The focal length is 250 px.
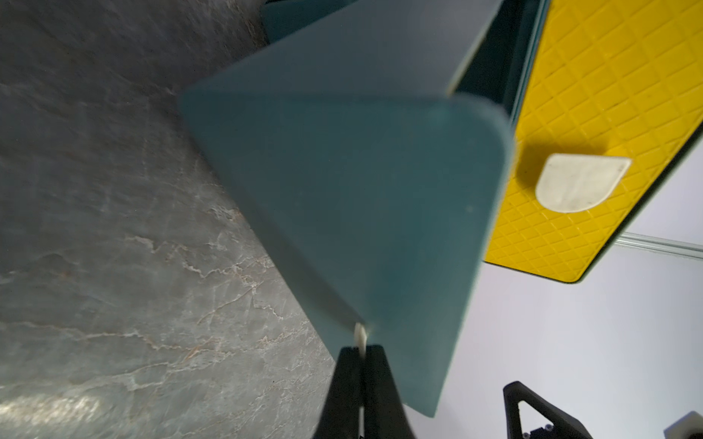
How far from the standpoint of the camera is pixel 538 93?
4.75 inches

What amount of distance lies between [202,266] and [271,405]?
16.9 centimetres

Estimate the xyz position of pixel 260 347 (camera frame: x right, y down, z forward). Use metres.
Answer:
(-0.077, 0.101, 0.218)

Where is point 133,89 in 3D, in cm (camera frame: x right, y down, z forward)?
(-9.3, -5.2, 10.9)

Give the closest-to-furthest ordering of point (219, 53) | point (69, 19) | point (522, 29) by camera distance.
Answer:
point (69, 19)
point (522, 29)
point (219, 53)

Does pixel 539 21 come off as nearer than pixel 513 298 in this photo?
Yes

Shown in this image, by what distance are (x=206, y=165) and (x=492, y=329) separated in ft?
2.692

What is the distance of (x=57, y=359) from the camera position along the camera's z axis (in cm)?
10.4

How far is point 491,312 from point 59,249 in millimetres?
863

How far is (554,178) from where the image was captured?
136 mm

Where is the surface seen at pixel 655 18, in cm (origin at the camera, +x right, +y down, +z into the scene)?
(11.3, -7.0, 9.2)

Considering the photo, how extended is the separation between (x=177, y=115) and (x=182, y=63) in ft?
0.076

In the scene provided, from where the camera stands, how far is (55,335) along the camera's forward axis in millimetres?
102

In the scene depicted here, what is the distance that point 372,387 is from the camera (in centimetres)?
7.1

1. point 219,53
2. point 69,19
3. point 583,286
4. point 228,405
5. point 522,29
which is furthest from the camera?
point 583,286

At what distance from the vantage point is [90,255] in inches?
4.21

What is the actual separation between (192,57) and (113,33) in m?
0.032

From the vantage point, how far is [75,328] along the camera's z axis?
10.7cm

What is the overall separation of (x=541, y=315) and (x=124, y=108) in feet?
2.994

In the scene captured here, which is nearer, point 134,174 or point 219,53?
point 134,174

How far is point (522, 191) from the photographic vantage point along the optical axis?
0.516 feet

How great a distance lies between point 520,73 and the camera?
12.0 cm

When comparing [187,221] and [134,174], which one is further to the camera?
[187,221]
